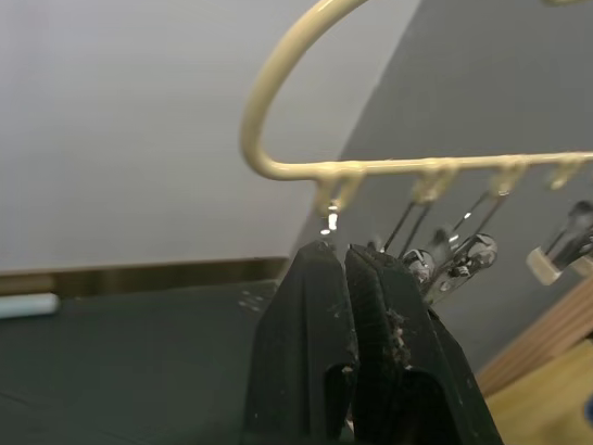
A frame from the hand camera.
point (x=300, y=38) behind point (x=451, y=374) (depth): 3 cm.
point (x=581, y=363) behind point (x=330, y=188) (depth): 32 cm.
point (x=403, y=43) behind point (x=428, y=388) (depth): 86 cm.
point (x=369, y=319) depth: 7 cm.
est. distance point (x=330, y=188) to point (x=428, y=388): 7 cm.
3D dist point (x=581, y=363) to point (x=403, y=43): 73 cm.
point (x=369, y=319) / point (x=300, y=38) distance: 6 cm.
